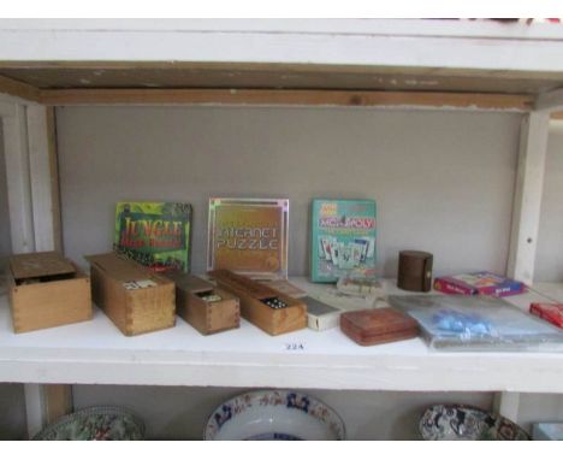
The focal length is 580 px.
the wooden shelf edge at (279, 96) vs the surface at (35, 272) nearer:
surface at (35, 272)
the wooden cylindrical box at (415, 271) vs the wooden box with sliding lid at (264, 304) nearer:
wooden box with sliding lid
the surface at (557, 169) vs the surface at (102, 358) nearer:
surface at (102, 358)
